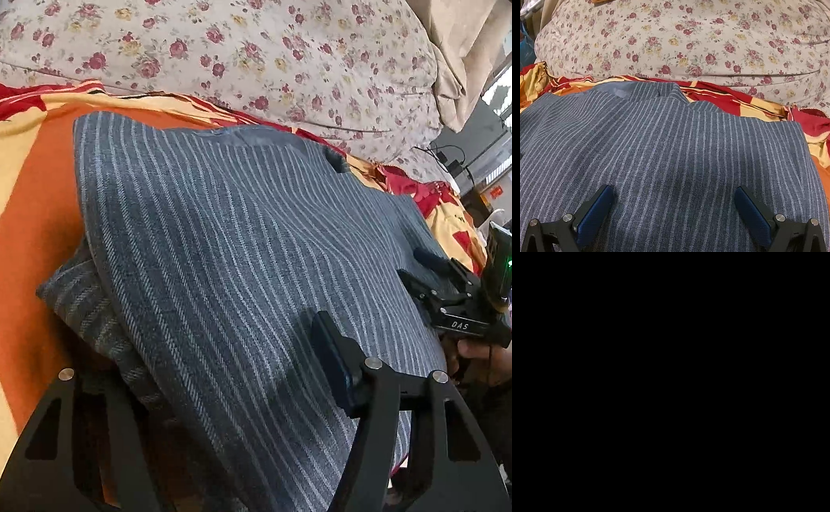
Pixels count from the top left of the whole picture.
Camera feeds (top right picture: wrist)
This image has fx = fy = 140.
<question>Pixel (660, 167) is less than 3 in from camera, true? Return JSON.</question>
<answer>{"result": false}</answer>
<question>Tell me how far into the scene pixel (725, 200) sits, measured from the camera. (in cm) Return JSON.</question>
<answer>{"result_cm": 9.6}</answer>
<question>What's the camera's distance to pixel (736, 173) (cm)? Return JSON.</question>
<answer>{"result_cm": 11.4}</answer>
